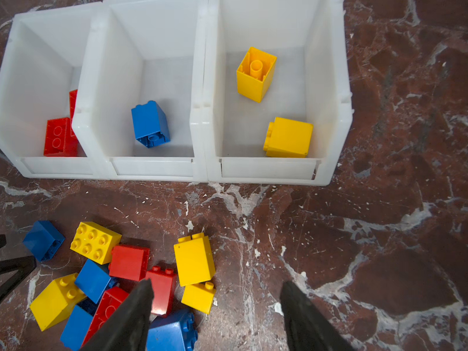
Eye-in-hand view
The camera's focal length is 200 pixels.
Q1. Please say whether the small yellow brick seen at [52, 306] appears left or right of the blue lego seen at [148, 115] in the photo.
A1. left

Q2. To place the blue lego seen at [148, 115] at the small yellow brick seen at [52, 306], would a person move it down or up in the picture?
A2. down

